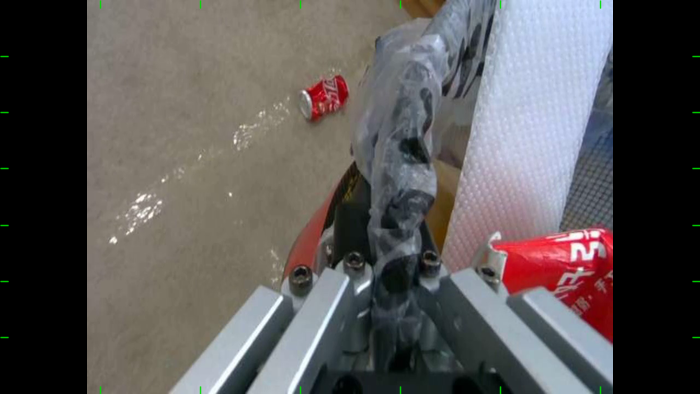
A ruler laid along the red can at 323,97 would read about 12.6 cm.
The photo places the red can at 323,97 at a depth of 65.3 cm.
